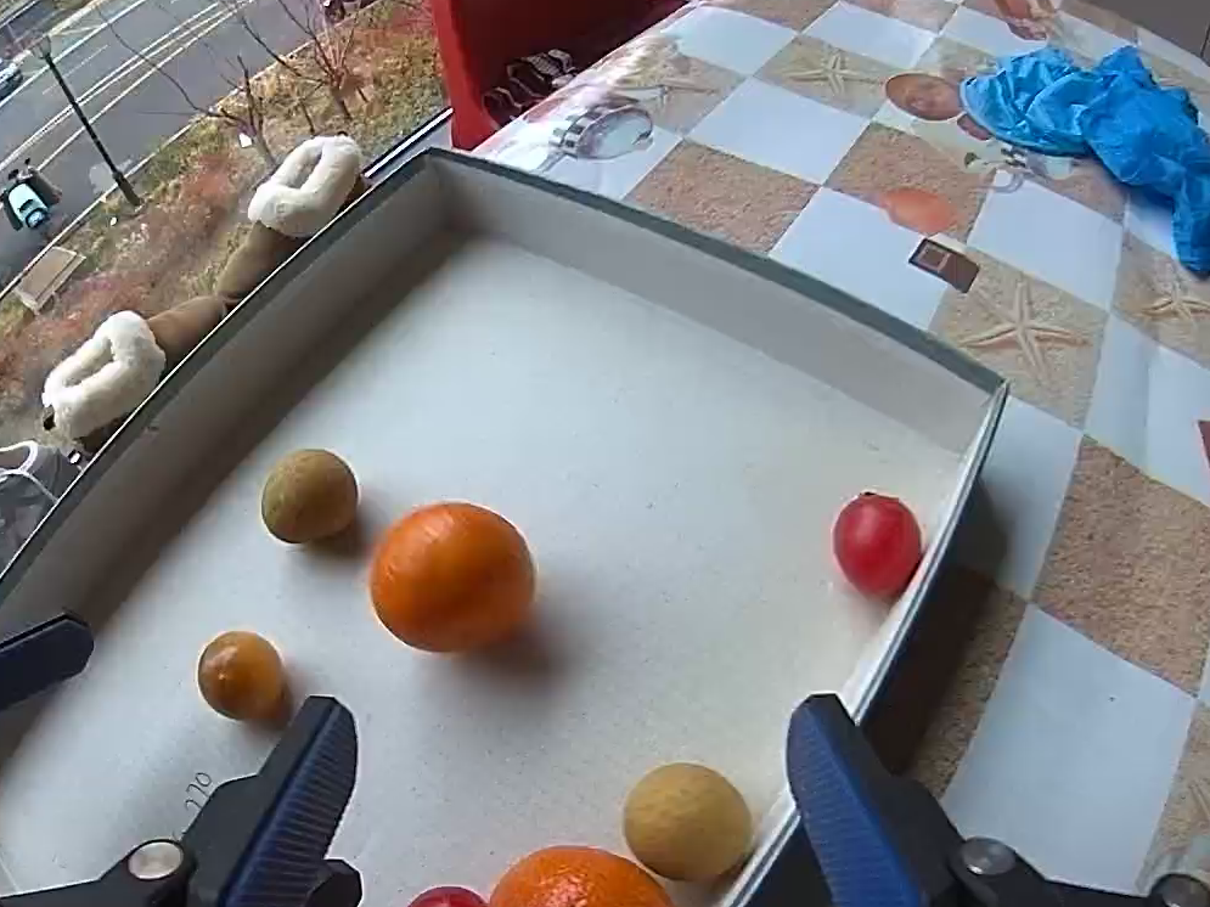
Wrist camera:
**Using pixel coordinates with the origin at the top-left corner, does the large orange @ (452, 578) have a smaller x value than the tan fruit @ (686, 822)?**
Yes.

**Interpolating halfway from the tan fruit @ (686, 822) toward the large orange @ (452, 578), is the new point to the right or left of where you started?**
Left.

